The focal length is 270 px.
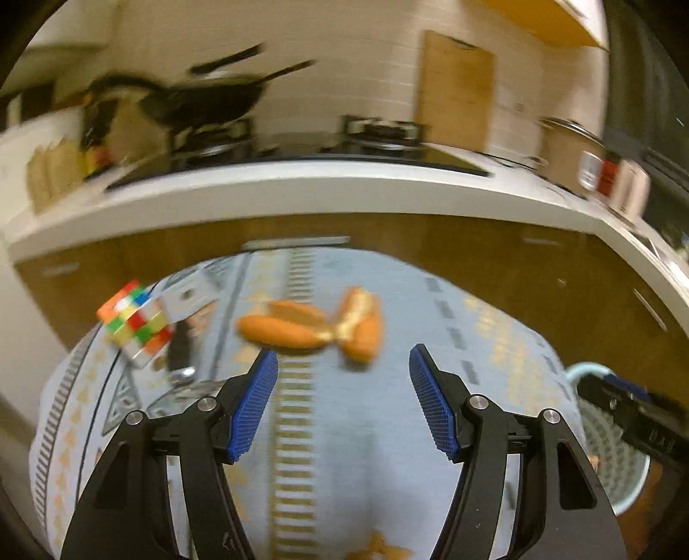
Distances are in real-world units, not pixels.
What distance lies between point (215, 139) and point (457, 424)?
2.068 ft

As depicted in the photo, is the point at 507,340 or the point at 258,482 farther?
the point at 507,340

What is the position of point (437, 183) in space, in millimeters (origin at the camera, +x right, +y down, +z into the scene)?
(130, -142, 334)

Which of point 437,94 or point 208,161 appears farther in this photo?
point 437,94

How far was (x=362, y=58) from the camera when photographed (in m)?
0.622

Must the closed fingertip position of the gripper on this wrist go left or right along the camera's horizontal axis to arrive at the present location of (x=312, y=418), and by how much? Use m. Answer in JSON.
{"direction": "left", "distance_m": 0.024}

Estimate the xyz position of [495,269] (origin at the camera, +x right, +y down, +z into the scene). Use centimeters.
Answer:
(31.1, -3.4, 48.3)

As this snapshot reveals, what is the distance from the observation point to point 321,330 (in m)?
0.226

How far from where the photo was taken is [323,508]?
0.426ft

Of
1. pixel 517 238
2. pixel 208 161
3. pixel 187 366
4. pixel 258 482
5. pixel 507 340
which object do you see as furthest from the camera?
pixel 517 238

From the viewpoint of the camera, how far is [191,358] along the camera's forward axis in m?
0.203

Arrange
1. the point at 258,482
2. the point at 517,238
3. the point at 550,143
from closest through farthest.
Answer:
the point at 258,482 < the point at 517,238 < the point at 550,143

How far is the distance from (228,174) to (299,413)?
304 millimetres

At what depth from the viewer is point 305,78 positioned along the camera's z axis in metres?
0.642

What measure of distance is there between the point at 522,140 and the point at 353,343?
1.215 metres

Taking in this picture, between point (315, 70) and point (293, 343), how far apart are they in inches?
33.00

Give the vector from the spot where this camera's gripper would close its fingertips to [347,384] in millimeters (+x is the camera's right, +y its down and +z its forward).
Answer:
(2, 47, 79)

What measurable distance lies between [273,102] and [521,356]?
2.936 ft

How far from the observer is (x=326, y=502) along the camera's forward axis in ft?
0.438

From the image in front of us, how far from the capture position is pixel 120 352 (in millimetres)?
208

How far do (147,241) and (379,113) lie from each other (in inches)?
31.22

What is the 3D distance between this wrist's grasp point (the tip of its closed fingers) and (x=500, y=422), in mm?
83

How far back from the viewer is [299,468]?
153 millimetres

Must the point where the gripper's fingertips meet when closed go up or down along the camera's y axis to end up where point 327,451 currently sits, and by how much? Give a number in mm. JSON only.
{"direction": "down", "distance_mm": 85}

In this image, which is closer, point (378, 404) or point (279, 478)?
point (279, 478)

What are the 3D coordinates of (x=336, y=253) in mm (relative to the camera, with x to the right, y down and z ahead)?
(-11, -43, 352)

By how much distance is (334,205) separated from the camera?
1.089 feet
